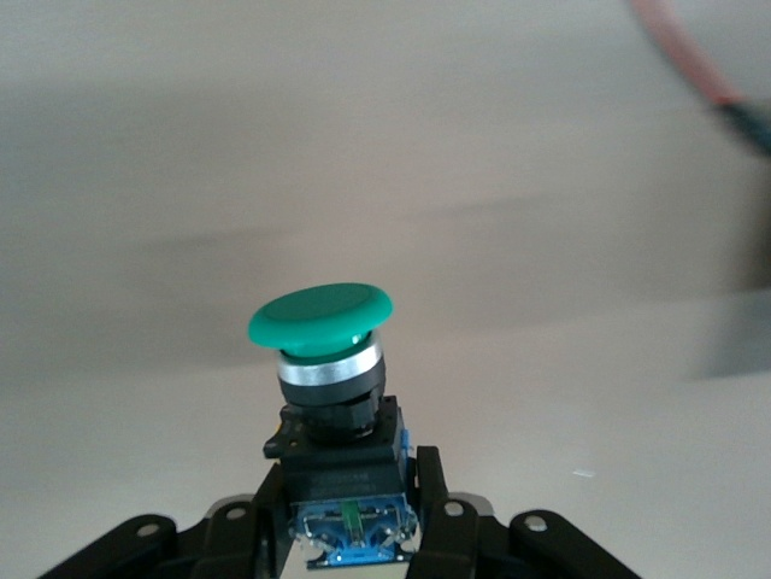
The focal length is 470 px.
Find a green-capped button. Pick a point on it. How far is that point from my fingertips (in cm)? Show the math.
Where the fingertips would meet: pixel (360, 471), depth ~ 16.4 cm
Green-capped button: pixel (319, 320), depth ~ 11.8 cm
Forward = object depth - fingertip depth = 11.8 - 16.4 = -4.6 cm
Right of the fingertips ~ -0.7 cm
Down from the fingertips ~ -5.6 cm
Straight-line distance = sqrt(forward**2 + right**2 + down**2) = sqrt((-4.6)**2 + (-0.7)**2 + (-5.6)**2) = 7.3 cm
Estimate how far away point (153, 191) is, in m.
0.218
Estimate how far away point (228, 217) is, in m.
0.228
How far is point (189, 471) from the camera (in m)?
0.310
